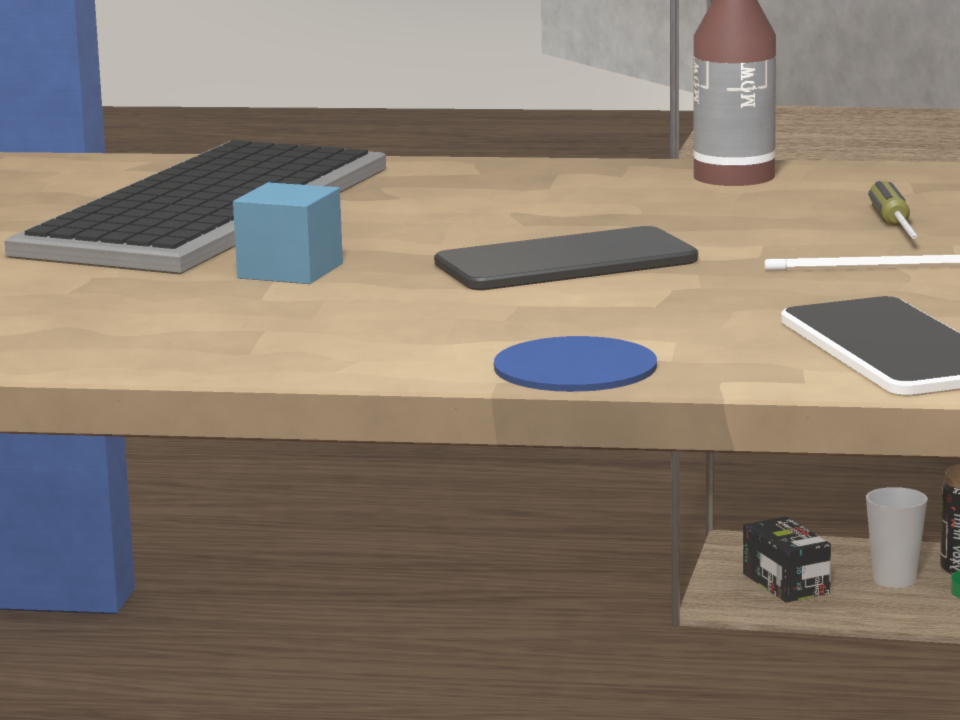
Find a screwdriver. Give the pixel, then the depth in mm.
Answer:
(891, 205), 1715 mm

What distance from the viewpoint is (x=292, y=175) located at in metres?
1.831

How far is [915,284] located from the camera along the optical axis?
158.9 centimetres

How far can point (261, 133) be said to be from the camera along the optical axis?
6197 mm

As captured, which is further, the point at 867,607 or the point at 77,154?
the point at 867,607

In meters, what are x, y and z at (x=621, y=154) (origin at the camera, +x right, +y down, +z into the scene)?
(0.318, -0.461, 5.894)

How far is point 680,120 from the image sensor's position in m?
6.223

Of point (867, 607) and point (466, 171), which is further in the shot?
point (867, 607)

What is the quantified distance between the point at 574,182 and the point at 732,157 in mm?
114

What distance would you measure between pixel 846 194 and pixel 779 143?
1416 mm

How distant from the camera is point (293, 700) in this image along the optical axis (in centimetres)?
314.4

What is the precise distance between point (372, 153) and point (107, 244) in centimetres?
29.2

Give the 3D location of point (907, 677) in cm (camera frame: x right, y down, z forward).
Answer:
(51.5, 38.3, 316.5)

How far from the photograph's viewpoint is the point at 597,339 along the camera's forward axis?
1482 mm

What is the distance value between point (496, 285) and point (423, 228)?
0.161 metres

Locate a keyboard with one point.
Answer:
(185,207)

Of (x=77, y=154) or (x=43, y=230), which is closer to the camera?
(x=43, y=230)

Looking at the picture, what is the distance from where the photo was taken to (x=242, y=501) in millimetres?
3806

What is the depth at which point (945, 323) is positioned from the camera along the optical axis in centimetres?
150.9
